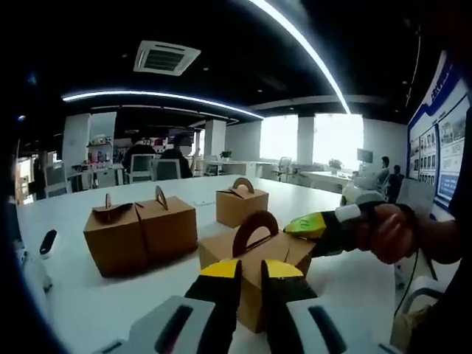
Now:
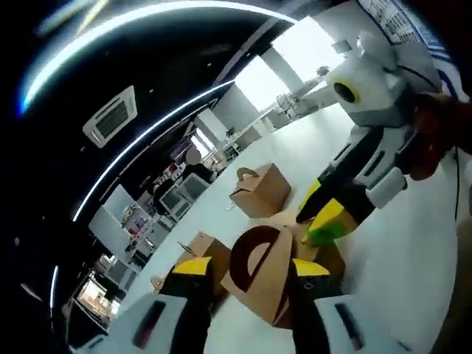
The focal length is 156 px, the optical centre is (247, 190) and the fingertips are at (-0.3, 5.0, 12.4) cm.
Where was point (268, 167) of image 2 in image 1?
[262, 192]
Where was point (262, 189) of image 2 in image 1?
[248, 204]
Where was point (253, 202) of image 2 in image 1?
[233, 210]
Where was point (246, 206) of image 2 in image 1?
[224, 209]
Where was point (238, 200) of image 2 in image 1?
[221, 200]
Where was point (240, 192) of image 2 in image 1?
[229, 194]
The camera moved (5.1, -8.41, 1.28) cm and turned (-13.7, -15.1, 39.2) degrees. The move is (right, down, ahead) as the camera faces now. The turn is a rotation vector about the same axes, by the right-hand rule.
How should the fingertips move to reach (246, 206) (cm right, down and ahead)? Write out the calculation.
Match in image 1: (224, 209)
Lens distortion: small
With the camera's turn undone = (224, 209) rotated by (13.7, 15.1, -39.2) degrees = (267, 171)
Parallax in y = 171 - 206 = -35 px
Pixels from centre = 171 - 190 = -19 px
Depth = (focal length * move down - pixels from centre * move ahead) / parallax = (156 * (-8.41) - (-19) * 1.28) / (-35) = (-1311.96 - (-24.32)) / (-35) = -1287.64 / (-35) = 36.8 cm
Right of the camera = (x - centre x) * depth / focal length = (246 - 247) * 36.8 / 156 = -0.2 cm
Down from the camera = (y - centre y) * depth / focal length = (206 - 190) * 36.8 / 156 = 3.8 cm
Offset = (right, down, depth) - fingertips = (-0.2, 3.8, 36.8) - (-0.3, 5.0, 12.4) = (0.1, -1.2, 24.4) cm
If I closed now, would that point be between the fingertips? no
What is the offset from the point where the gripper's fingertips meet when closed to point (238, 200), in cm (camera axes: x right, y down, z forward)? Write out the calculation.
Match in image 1: (221, 200)
Lens distortion: small
With the camera's turn undone = (221, 200) rotated by (13.7, 15.1, -39.2) degrees = (259, 166)
Parallax in y = 166 - 200 = -34 px
Pixels from centre = 166 - 190 = -24 px
Depth = (focal length * move down - pixels from centre * move ahead) / parallax = (156 * (-8.41) - (-24) * 1.28) / (-34) = (-1311.96 - (-30.72)) / (-34) = -1281.24 / (-34) = 37.7 cm
Right of the camera ~ -2.2 cm
Down from the camera ~ 2.6 cm
Offset = (right, down, depth) - fingertips = (-2.2, 2.6, 37.7) - (-0.3, 5.0, 12.4) = (-1.9, -2.4, 25.3) cm
If I closed now, would that point be between the fingertips? no
